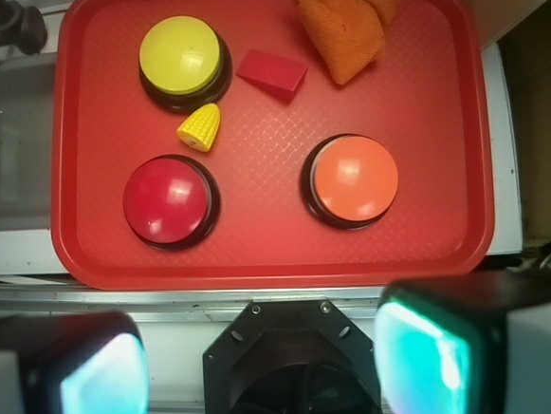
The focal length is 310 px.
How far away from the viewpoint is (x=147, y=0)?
0.302m

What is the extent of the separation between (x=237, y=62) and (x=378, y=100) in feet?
0.466

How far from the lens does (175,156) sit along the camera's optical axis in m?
0.273

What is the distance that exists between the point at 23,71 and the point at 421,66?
40.5 cm

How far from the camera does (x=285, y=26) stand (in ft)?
1.009

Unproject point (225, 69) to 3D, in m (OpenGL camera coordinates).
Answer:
(-0.046, 0.125, -0.284)

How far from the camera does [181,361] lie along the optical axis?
0.280 metres

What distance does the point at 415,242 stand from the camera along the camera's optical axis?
0.299 m

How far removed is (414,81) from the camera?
31.1cm

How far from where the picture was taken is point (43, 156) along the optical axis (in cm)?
28.9

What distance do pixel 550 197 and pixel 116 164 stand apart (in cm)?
42.0

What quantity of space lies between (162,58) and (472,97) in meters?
0.294

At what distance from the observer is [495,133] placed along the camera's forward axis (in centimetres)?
31.4

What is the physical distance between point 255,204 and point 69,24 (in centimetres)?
25.5

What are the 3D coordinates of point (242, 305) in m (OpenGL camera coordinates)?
(-0.031, -0.091, -0.286)

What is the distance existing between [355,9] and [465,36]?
0.435 feet

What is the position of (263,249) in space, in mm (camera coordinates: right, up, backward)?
(-11, -39, -291)

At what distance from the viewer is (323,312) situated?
26.4 cm
